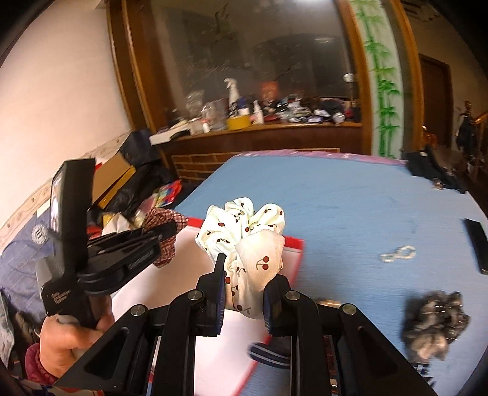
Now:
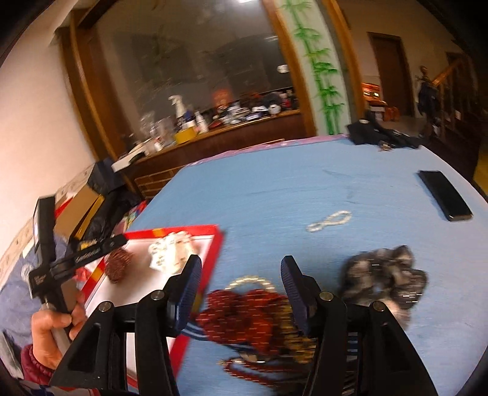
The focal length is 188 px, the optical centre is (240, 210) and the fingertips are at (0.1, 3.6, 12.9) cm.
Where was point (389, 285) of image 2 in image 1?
[443, 323]
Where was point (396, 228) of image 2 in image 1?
[446, 272]
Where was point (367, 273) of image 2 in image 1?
[434, 312]
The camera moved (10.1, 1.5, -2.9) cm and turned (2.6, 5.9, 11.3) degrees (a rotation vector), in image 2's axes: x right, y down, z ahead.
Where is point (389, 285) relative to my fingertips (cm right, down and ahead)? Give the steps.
In image 1: (443, 323)
Lens distortion: too large to triangulate
Depth ≈ 11.8 cm
Right of the camera ≈ 13.4 cm
Down from the camera ≈ 6.7 cm
Offset = (right, down, depth) − fingertips = (13.4, 6.7, 11.8) − (0.1, 3.6, 12.9) = (13.3, 3.1, -1.1) cm
Would the fingertips close on that exact spot? no
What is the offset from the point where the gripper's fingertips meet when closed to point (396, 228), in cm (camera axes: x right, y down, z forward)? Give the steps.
In image 1: (446, 272)
Lens distortion: too large to triangulate
Depth ≈ 20.5 cm
Right of the camera ≈ 23.1 cm
Down from the camera ≈ 2.7 cm
Offset = (right, down, depth) − fingertips = (23.1, 2.7, 20.5) − (0.1, 3.6, 12.9) = (23.0, -0.9, 7.6) cm
Would the fingertips close on that exact spot? no
